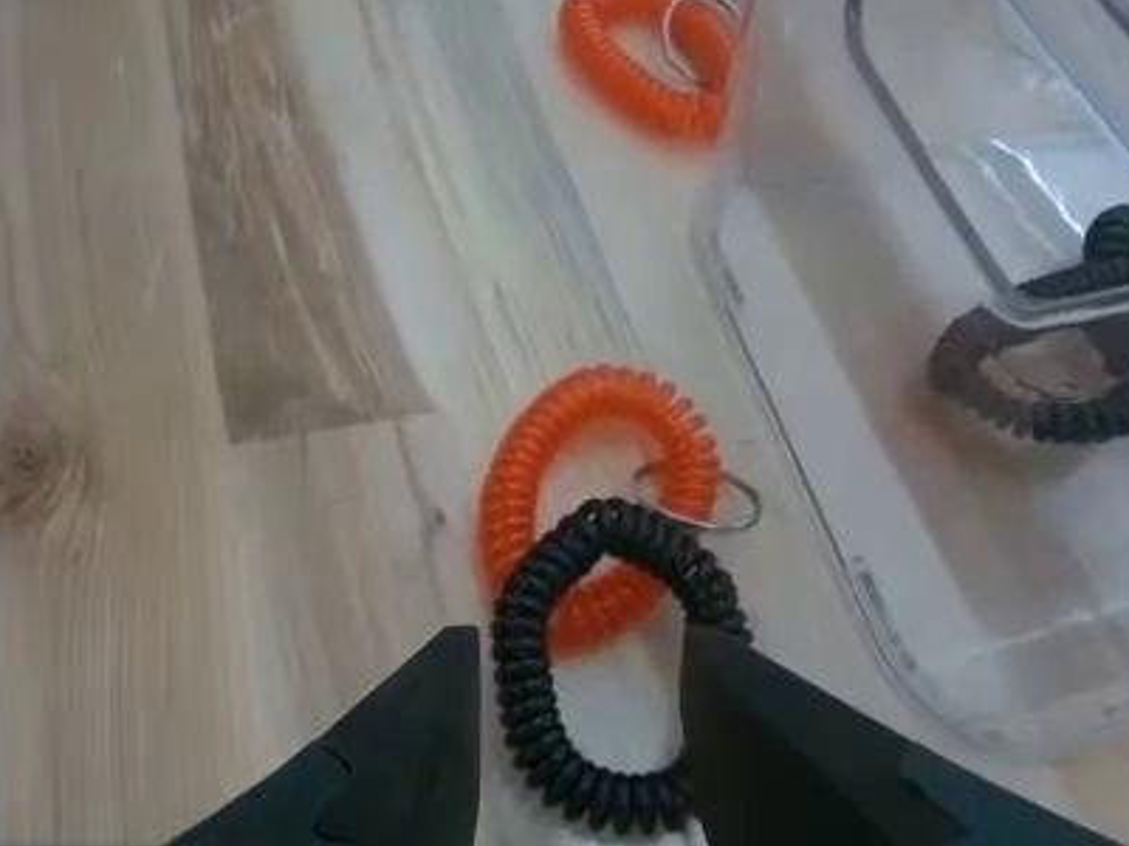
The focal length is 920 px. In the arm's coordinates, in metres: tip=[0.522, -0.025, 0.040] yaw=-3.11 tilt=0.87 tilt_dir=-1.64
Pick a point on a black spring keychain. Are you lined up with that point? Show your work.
Black spring keychain: pixel (582, 681)
Spot straight below the gripper: (530, 742)
Offset right in the picture: about 0.010 m
Offset up in the picture: about 0.014 m
Picture right, in the arm's axes = (cos(yaw), sin(yaw)) = (cos(-3.11), sin(-3.11)) = (-1.000, -0.032)
Picture up, in the arm's axes = (-sin(yaw), cos(yaw)) = (0.032, -1.000)
Move = offset right * picture right + offset up * picture up = 0.010 * (-1.000, -0.032) + 0.014 * (0.032, -1.000) = (-0.010, -0.014) m
Goal = tip + move = (0.522, -0.025) + (-0.010, -0.014) = (0.512, -0.039) m
Length of the move = sqrt((-0.010)^2 + (-0.014)^2) = 0.017 m
Lined up (within 0.02 m)? 0.017 < 0.02, so yes
